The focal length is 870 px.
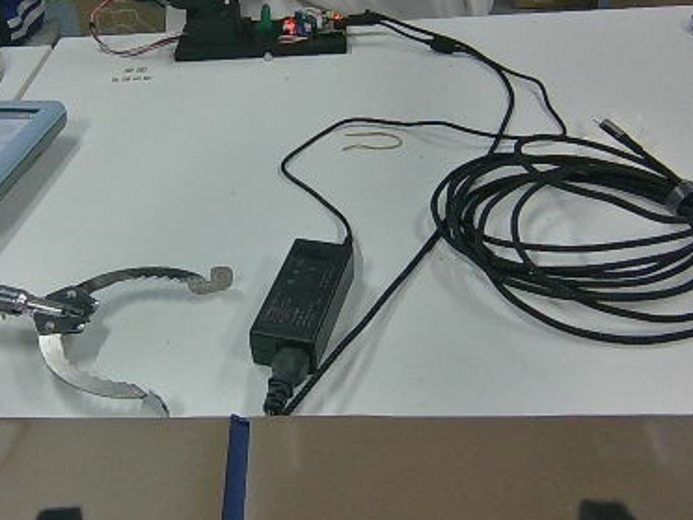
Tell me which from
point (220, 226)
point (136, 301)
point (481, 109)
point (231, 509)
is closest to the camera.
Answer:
point (231, 509)

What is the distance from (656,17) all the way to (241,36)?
0.47 metres

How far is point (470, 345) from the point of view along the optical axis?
23.25 inches

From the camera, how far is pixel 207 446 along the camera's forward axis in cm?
42.7

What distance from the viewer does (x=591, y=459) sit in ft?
1.38

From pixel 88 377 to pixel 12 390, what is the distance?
0.06 meters

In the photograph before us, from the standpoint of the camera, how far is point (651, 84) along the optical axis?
34.37 inches

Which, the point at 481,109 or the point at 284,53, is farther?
the point at 284,53

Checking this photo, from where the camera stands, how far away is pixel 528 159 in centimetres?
74.3

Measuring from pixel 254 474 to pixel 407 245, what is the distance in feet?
0.99

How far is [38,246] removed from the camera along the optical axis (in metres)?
0.69

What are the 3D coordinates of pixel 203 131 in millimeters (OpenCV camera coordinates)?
(-139, -126, 836)

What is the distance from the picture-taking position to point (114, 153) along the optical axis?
805 millimetres

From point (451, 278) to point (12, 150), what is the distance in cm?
40.4

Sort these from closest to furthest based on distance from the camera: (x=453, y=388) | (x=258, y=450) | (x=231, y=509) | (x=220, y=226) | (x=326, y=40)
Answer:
(x=231, y=509), (x=258, y=450), (x=453, y=388), (x=220, y=226), (x=326, y=40)

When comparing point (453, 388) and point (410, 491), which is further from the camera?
point (453, 388)

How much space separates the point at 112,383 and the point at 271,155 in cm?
31.3

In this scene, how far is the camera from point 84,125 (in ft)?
2.80

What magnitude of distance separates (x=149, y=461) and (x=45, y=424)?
64mm

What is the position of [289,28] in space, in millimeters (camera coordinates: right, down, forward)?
(-65, -265, 982)

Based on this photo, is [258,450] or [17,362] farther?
[17,362]

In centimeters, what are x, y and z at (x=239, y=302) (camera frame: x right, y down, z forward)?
(-7.8, 3.1, 62.9)

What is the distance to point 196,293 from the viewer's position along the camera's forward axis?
638 mm
